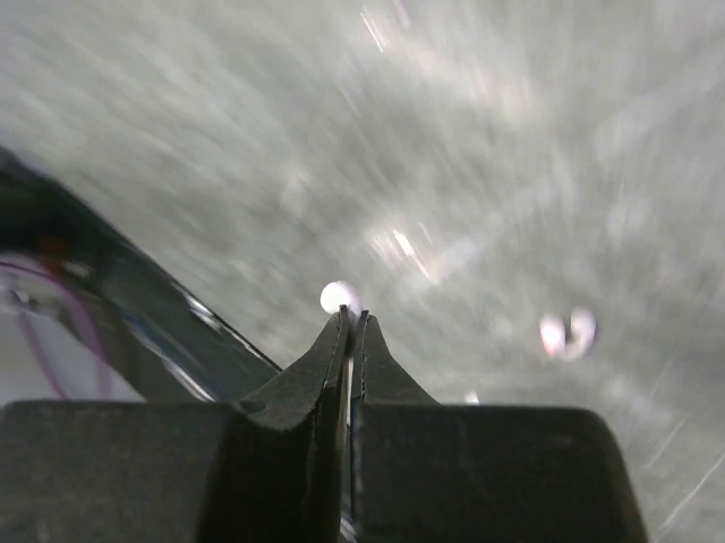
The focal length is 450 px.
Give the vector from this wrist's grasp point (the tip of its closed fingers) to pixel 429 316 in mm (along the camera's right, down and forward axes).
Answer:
(42, 11, 129)

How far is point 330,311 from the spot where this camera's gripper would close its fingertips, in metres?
0.161

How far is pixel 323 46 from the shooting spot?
0.938ft

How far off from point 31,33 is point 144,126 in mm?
170

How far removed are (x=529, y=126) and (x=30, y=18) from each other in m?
0.459

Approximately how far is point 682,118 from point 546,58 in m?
0.072

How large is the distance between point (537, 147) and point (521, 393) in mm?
140

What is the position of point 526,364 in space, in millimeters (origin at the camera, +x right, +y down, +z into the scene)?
(90, 55, 256)

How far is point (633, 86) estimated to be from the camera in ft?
0.714

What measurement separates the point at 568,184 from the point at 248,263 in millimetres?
223

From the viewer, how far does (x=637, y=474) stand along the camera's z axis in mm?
239

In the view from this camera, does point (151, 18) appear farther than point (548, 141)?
Yes

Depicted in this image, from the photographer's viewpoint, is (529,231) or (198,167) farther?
(198,167)

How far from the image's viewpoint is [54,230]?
419 mm

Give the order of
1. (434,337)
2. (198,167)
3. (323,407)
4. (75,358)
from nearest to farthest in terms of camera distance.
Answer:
(323,407)
(434,337)
(198,167)
(75,358)

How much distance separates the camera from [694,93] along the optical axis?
0.208 metres

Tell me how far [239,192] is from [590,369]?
0.850ft

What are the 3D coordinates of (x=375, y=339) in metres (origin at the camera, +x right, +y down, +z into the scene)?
(0.001, 0.019, 0.117)

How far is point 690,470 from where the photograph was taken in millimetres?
228

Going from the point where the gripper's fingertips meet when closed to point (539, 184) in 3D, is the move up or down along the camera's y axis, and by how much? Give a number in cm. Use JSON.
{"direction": "up", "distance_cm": 6.4}

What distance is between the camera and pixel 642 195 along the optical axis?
22.2 centimetres

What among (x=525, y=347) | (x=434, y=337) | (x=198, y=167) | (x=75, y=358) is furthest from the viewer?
(x=75, y=358)

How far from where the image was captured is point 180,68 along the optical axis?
1.110ft

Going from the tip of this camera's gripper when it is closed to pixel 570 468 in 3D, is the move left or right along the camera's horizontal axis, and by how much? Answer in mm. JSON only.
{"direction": "right", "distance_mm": 19}

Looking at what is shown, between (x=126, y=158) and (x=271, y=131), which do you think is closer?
(x=271, y=131)

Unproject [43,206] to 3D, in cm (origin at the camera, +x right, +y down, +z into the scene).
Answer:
(-30.6, -5.9, 41.2)

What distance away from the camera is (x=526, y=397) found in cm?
25.9
